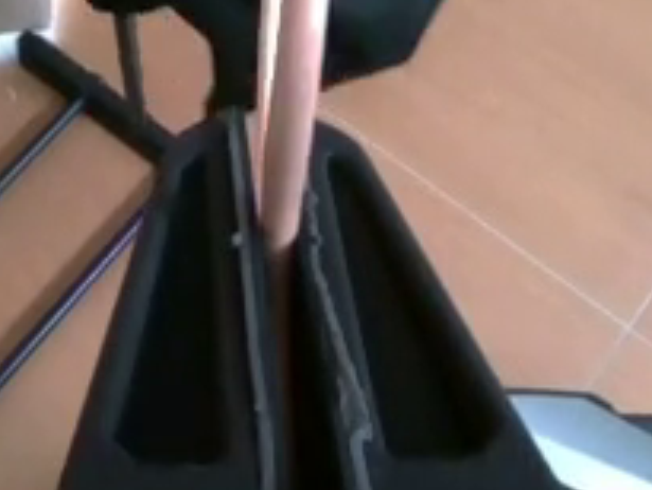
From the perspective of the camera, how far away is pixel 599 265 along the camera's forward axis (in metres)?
1.233

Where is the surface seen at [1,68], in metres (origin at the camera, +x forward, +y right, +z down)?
(1.272, -0.416, -0.226)

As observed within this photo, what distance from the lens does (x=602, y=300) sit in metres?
1.219

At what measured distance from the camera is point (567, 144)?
128.8cm

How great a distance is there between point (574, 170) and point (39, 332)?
0.655 meters

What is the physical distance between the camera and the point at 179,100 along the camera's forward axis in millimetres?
1266

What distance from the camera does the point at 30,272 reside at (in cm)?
118.0

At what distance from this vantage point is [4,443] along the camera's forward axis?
3.630 ft

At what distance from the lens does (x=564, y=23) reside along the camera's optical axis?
135.2cm

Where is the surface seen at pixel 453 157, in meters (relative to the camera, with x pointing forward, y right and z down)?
(1.272, 0.147, -0.107)

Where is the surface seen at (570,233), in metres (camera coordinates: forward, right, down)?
(1.246, 0.276, -0.015)

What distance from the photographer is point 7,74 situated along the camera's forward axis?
126.8 centimetres

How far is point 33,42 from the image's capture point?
1.255 m
